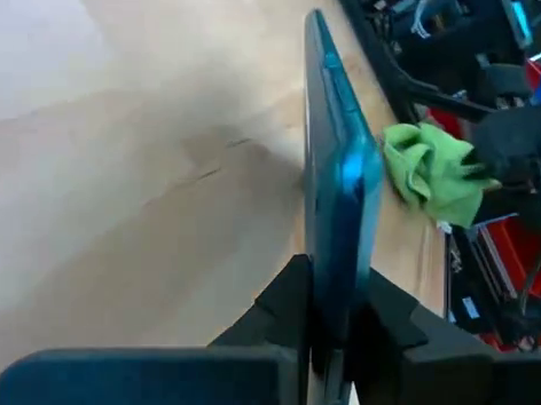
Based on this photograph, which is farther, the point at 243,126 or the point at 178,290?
the point at 243,126

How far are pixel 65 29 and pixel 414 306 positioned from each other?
0.157m

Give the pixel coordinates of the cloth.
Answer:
[432,168]

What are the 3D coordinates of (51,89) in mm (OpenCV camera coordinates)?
(-77, -40, 134)

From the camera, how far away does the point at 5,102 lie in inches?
4.73

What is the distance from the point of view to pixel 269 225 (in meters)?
0.211

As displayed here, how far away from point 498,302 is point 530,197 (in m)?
0.331

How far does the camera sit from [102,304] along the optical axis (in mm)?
123

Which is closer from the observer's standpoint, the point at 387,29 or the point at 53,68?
the point at 53,68

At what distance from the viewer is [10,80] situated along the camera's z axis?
124 mm

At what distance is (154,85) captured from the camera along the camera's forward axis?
17.4 centimetres

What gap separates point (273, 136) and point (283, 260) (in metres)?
0.084

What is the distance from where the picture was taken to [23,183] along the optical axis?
11.7 cm

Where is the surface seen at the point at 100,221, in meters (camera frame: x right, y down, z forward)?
(-0.059, 0.007, 0.132)

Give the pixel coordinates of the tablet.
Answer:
[336,168]

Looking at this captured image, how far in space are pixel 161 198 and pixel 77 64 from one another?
6.0 centimetres

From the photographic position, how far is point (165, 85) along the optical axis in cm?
18.1

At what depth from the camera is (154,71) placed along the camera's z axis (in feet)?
0.582

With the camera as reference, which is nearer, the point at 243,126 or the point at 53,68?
the point at 53,68
